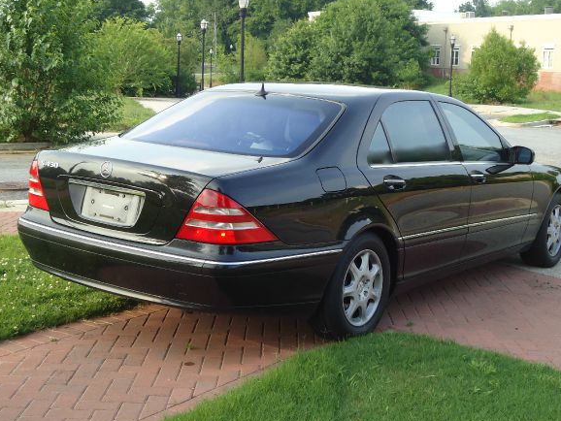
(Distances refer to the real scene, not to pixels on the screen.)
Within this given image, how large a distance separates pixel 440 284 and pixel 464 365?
2.14 meters

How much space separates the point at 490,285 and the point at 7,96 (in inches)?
476

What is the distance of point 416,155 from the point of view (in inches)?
214

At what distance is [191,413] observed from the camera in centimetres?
360

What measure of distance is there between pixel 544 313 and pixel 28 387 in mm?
3581

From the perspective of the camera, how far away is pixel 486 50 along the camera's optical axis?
4763 centimetres

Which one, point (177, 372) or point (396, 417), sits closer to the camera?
point (396, 417)

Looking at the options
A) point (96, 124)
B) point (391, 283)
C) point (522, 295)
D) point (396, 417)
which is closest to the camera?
point (396, 417)

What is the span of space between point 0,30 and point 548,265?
12.3m

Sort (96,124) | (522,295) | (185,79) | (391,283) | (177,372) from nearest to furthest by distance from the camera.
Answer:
(177,372) < (391,283) < (522,295) < (96,124) < (185,79)

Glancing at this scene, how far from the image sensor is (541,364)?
177 inches

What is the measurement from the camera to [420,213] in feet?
17.4

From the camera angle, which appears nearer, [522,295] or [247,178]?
[247,178]

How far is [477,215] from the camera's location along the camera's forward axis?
590cm

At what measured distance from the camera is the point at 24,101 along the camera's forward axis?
16.2 metres

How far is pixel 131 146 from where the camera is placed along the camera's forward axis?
15.9ft

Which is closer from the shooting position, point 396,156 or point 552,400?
point 552,400

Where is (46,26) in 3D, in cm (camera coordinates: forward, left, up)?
(1575, 462, 362)

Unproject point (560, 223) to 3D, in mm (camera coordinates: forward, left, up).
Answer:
(7355, -2591, -121)

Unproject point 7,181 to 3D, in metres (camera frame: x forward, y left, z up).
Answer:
(11.61, 3.96, 0.42)

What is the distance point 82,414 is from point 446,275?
9.80ft

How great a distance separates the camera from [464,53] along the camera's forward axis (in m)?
65.8

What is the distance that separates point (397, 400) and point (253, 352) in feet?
3.61
